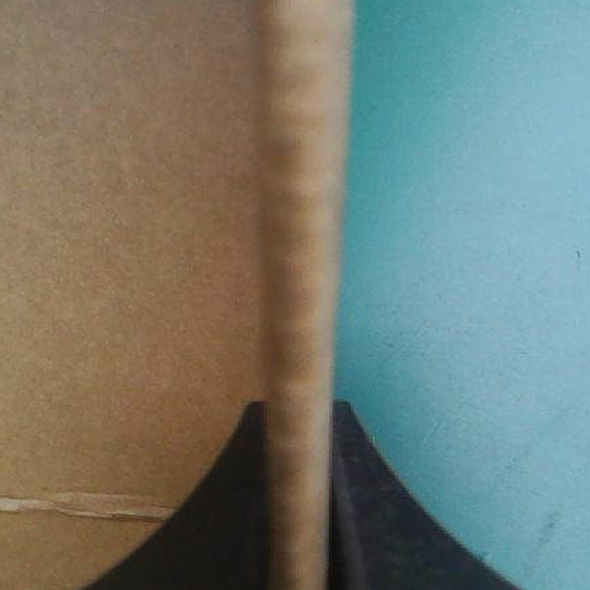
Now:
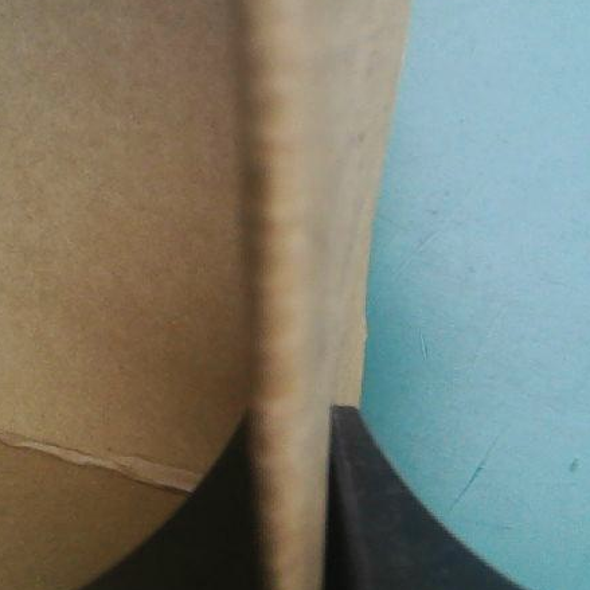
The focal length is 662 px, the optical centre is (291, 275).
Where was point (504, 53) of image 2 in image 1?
[447, 242]
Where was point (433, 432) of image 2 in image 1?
hidden
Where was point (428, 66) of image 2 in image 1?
[394, 246]
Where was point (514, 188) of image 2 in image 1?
[449, 335]
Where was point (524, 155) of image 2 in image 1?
[458, 312]
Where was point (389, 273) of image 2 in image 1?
[353, 387]
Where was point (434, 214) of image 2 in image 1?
[390, 347]
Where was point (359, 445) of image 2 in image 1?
on the gripper
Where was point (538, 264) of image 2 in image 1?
[463, 391]
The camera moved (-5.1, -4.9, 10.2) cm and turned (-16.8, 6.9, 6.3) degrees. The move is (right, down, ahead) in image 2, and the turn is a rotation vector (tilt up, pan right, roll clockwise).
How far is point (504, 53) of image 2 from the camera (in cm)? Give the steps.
Same point in image 1: (447, 242)
Lens distortion: small
With the camera's turn undone = (447, 242) rotated by (16.8, -6.9, -6.3) degrees = (356, 28)
Disparity in x = 356 − 504 = -148 px
Pixels from centre = 356 − 291 = 65 px
Depth = (focal length × move right − pixels from centre × move ahead) ÷ disparity = (662 × (-5.1) − 65 × 10.2) ÷ (-148) = (-3376.2 − 663) ÷ (-148) = -4039.2 ÷ (-148) = 27.3 cm
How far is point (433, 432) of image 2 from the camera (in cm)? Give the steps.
Same point in image 1: hidden, so can't triangulate
Depth by eye ≈ 27.8 cm
